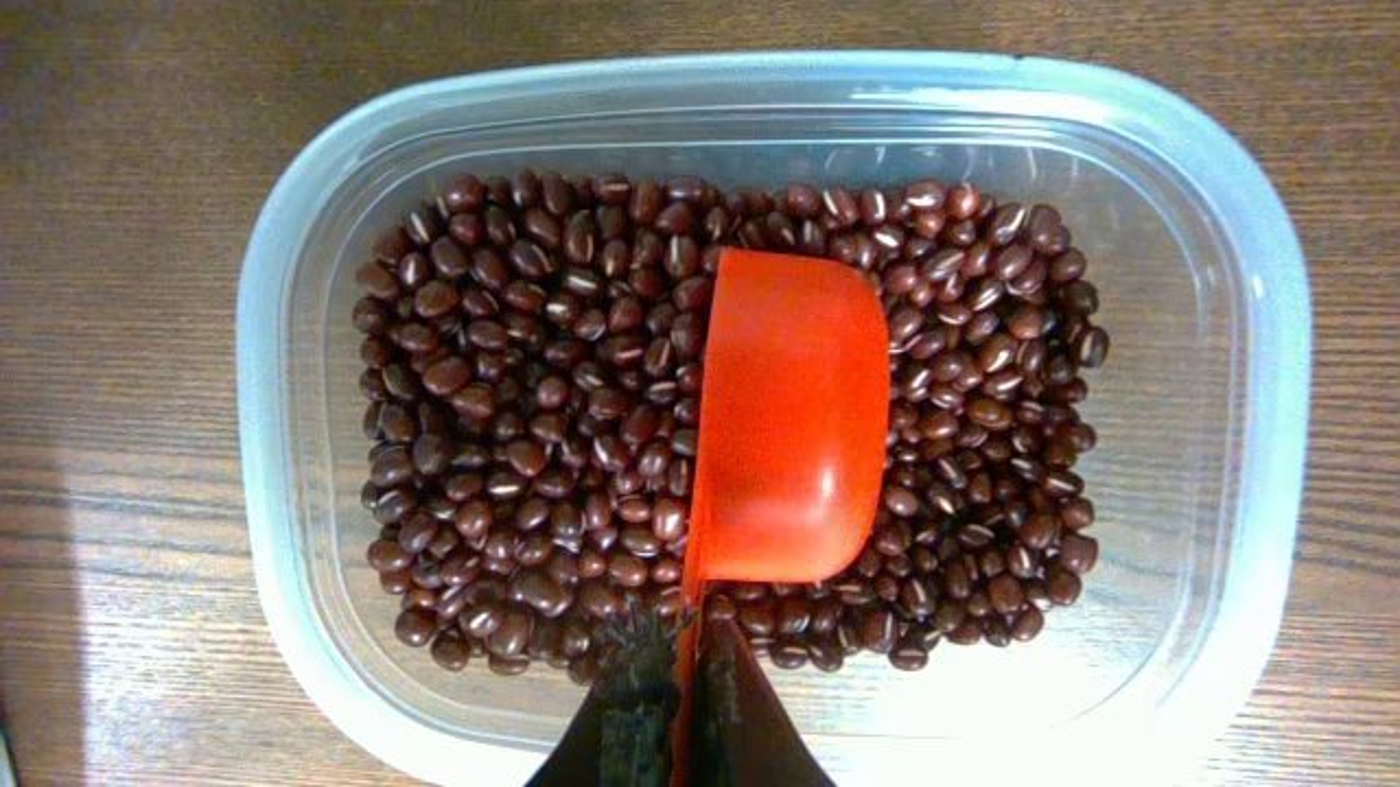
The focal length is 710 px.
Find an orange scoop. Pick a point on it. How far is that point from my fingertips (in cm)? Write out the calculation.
Where the fingertips would meet: at (692, 652), depth ≈ 9.5 cm
Orange scoop: at (795, 396), depth ≈ 10.6 cm
Ahead = object depth - fingertip depth = 10.6 - 9.5 = 1.1 cm
Right of the fingertips ≈ 1.5 cm
Down from the fingertips ≈ -3.4 cm
Total distance = sqrt(ahead^2 + right^2 + down^2) = sqrt(1.1^2 + 1.5^2 + (-3.4)^2) = 3.9 cm
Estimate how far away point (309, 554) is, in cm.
12.0
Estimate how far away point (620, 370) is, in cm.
12.5
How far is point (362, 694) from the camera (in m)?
0.12
